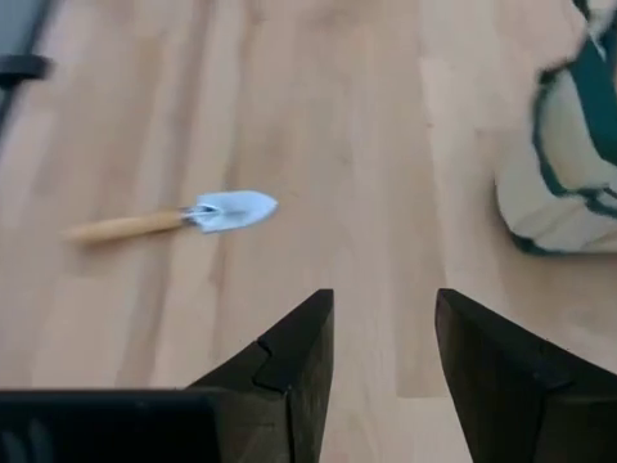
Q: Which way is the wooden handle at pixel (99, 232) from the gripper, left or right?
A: Relative to the gripper, the wooden handle at pixel (99, 232) is on the left.
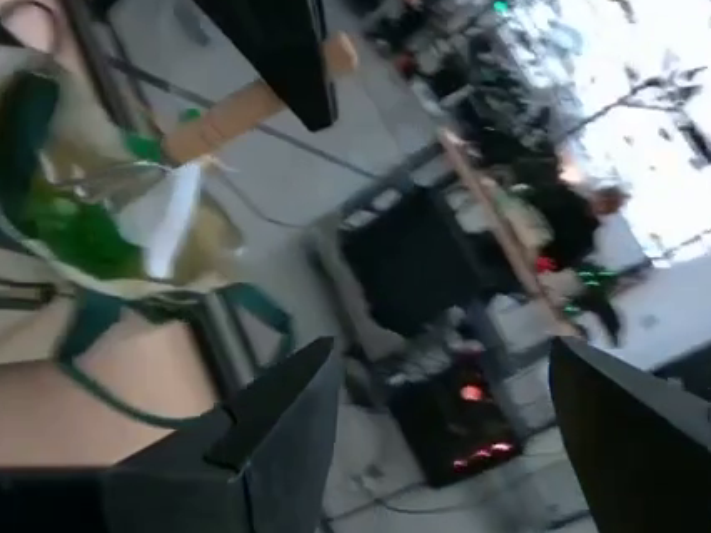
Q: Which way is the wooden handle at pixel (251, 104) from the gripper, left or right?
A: Relative to the gripper, the wooden handle at pixel (251, 104) is on the left.
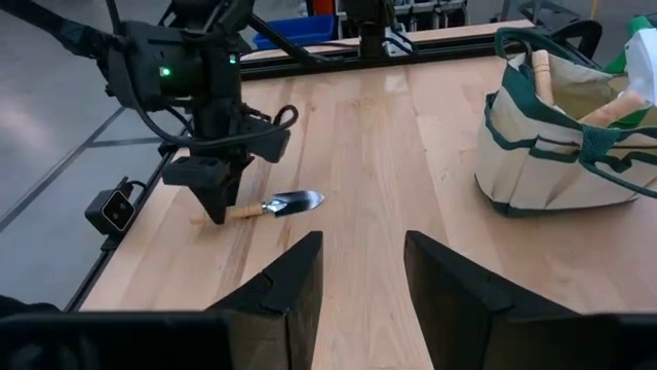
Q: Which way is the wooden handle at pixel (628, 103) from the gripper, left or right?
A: Relative to the gripper, the wooden handle at pixel (628, 103) is on the right.
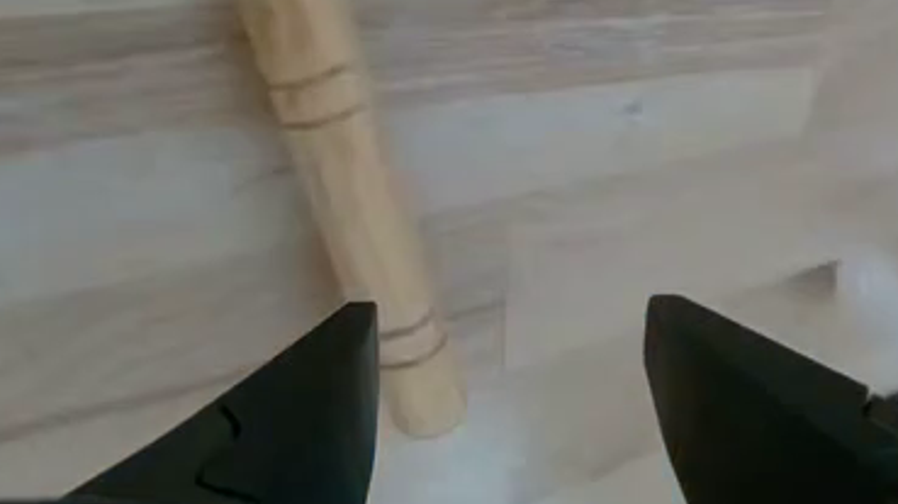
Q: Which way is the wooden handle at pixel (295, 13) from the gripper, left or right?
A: Relative to the gripper, the wooden handle at pixel (295, 13) is on the left.
